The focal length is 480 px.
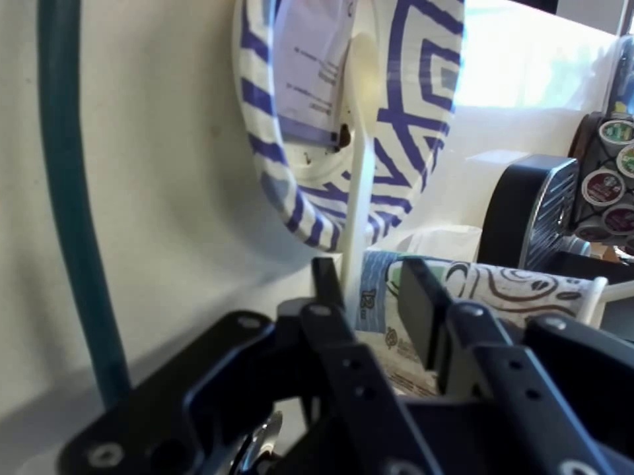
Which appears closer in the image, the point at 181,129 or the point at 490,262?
the point at 181,129

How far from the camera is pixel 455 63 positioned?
0.725 feet

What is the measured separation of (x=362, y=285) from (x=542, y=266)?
35.9cm

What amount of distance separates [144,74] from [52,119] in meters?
0.040

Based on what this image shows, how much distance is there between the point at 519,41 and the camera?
0.414m

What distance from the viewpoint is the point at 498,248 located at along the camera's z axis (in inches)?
17.57

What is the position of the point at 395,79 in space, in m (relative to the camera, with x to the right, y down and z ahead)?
(0.035, -0.072, 0.225)

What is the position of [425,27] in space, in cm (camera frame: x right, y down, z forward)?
(4.7, -9.2, 21.7)

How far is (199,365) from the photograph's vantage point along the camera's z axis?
0.334ft

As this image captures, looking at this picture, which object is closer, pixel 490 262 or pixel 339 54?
pixel 339 54

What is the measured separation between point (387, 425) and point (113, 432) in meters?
0.047

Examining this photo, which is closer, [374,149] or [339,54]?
[339,54]

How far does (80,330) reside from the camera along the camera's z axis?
13.7 centimetres

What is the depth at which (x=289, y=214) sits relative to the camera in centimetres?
15.0

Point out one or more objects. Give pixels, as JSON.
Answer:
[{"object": "blue cable", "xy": [78, 198]}, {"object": "spoon", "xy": [361, 148]}]

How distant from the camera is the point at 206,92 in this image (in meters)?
0.156

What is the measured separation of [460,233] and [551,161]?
0.194 metres

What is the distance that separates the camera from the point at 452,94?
223mm
